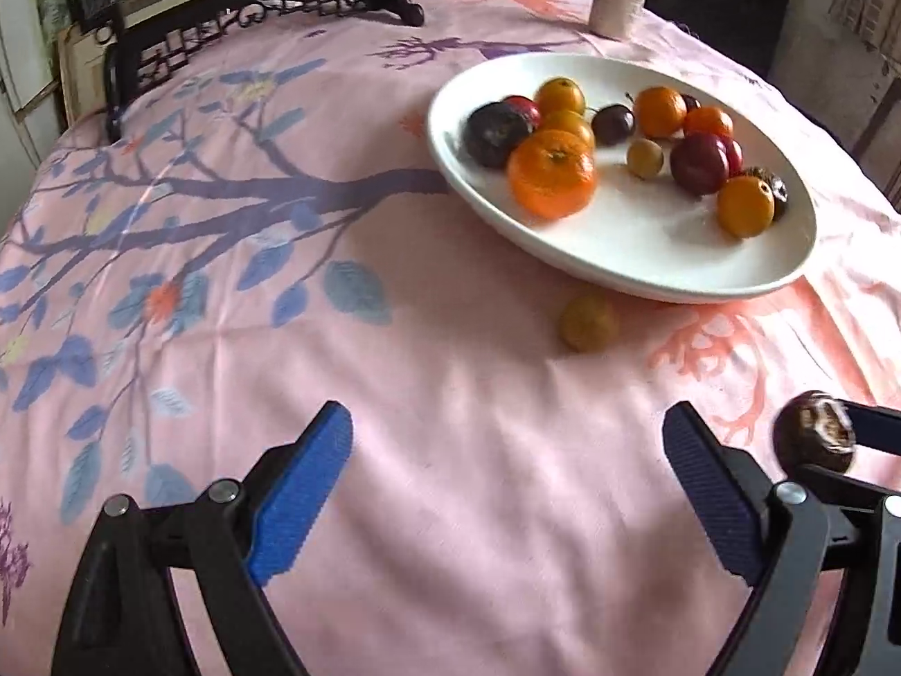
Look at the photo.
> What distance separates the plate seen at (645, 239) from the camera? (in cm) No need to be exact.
22 cm
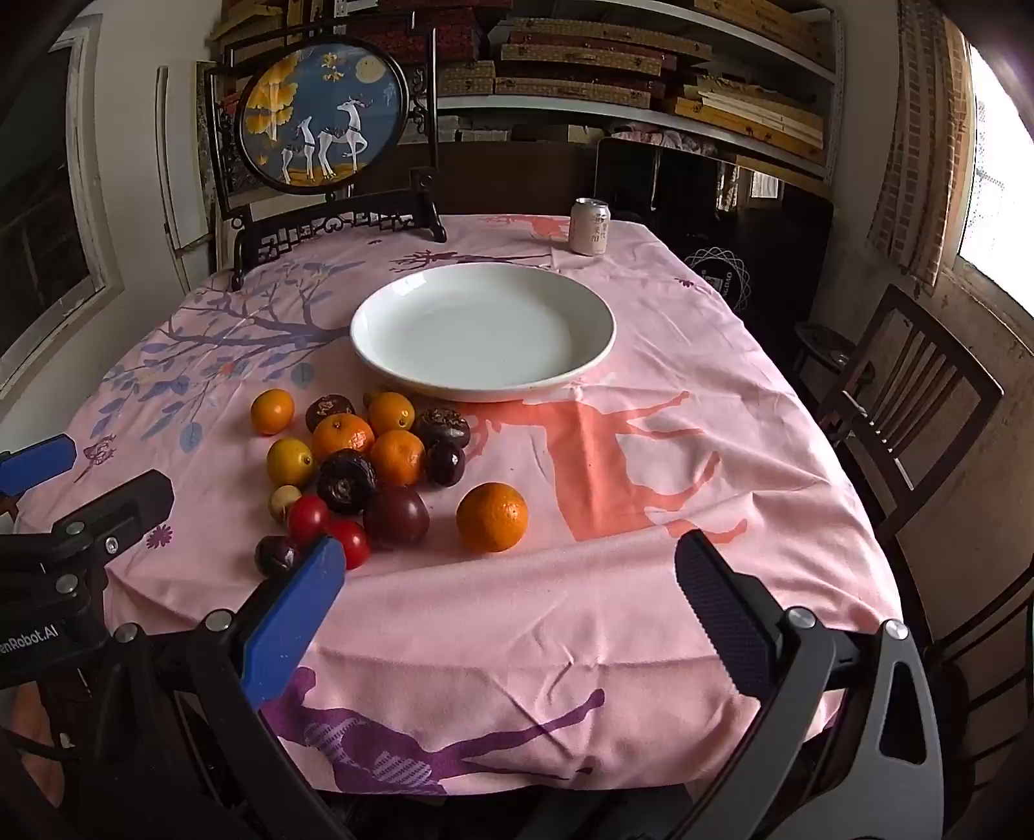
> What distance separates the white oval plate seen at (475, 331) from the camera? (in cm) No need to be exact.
39 cm
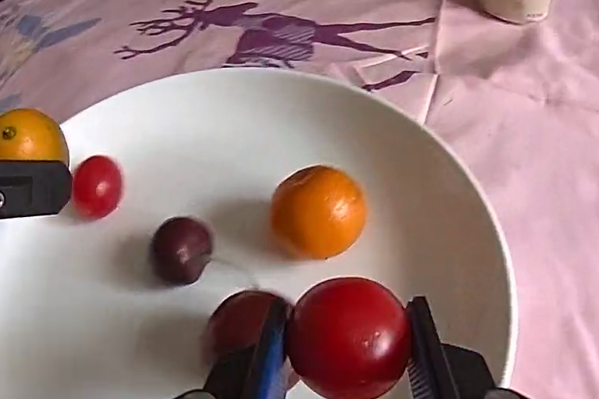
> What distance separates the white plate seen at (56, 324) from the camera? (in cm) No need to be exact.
18 cm
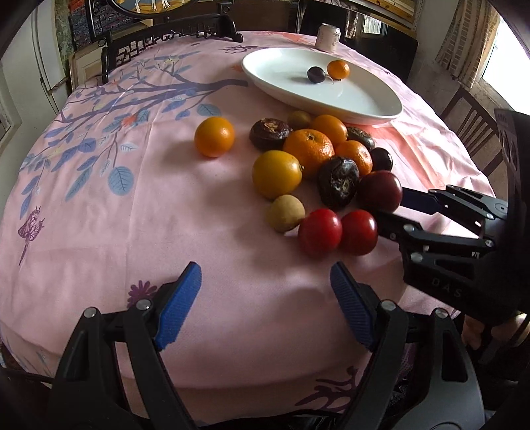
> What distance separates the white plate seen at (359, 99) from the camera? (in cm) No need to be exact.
26 cm
